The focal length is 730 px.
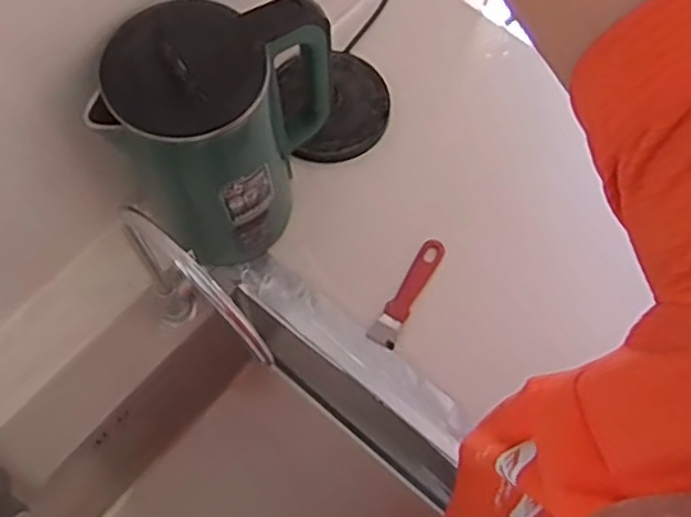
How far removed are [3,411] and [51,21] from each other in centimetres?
37.4

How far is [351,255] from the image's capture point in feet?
2.502

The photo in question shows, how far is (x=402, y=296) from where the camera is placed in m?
0.729

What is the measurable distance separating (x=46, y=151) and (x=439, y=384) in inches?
17.35

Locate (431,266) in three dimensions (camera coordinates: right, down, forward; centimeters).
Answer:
(8.8, 0.8, 73.9)

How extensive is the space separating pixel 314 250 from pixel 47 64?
1.025 ft

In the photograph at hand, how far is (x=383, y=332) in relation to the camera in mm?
712

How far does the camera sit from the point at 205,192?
2.118ft

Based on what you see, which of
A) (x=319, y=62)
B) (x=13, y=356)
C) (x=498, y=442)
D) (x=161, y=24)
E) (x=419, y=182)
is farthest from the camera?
(x=419, y=182)

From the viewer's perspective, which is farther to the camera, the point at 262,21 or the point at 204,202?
the point at 204,202

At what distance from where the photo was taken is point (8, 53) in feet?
2.214

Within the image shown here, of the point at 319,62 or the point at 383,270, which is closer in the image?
the point at 319,62

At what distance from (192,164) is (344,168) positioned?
0.706ft

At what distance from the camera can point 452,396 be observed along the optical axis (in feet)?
2.232

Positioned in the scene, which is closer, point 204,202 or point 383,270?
point 204,202

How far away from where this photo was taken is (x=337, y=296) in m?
0.734

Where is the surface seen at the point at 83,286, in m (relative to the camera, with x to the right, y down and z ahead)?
(-0.269, 0.028, 0.748)

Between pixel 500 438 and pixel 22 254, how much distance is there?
547 millimetres

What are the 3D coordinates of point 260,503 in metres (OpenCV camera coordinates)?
(-0.157, 0.453, 1.345)

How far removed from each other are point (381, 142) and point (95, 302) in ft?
1.146

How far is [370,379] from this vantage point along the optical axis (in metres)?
0.694

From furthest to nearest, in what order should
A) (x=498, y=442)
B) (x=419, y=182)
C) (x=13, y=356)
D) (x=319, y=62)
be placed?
(x=419, y=182) → (x=13, y=356) → (x=319, y=62) → (x=498, y=442)

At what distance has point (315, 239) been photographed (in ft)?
2.515
